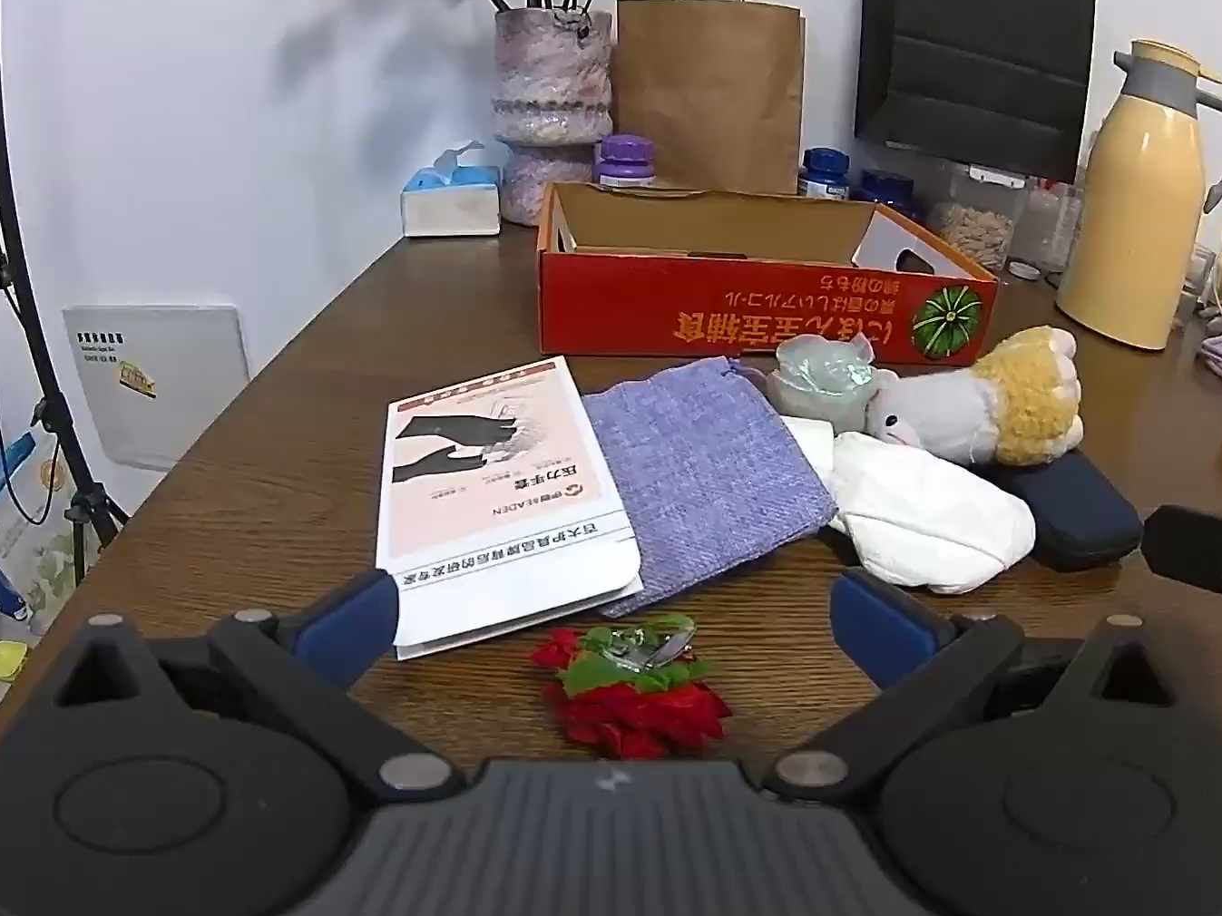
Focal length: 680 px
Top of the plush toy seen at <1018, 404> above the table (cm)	8
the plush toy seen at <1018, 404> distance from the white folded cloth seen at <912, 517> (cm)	8
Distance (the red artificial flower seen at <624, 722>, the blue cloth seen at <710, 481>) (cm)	11
